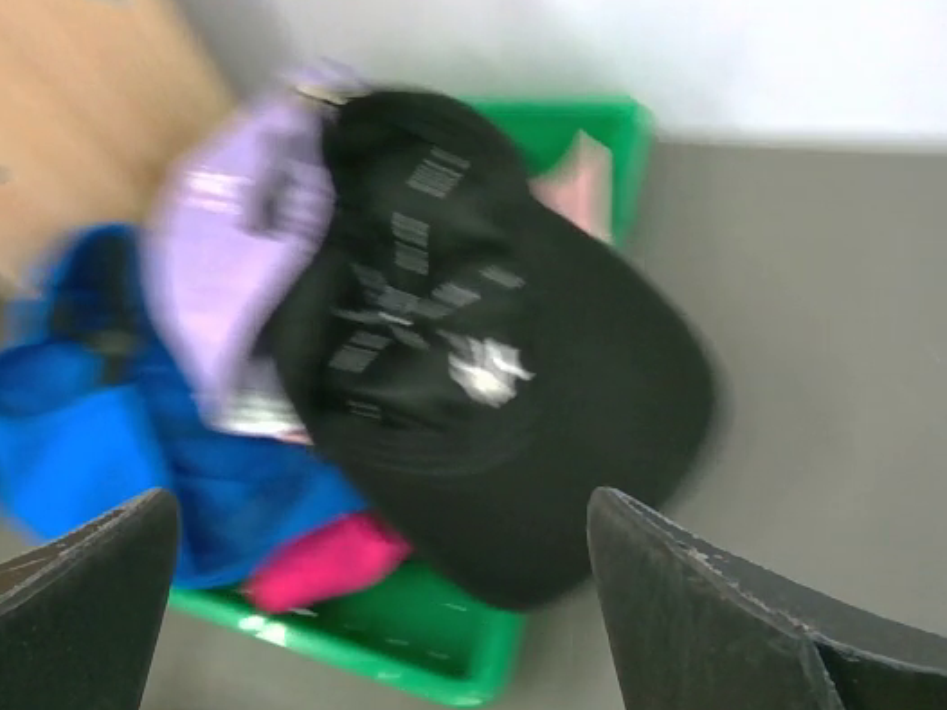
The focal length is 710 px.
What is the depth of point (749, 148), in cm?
46.8
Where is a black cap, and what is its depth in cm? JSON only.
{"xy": [490, 348], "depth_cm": 36.8}
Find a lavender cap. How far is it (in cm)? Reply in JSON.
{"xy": [229, 260], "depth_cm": 38.3}
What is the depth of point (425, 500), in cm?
32.7
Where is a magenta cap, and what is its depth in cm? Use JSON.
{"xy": [328, 561], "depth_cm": 35.5}
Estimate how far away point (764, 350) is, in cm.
40.5
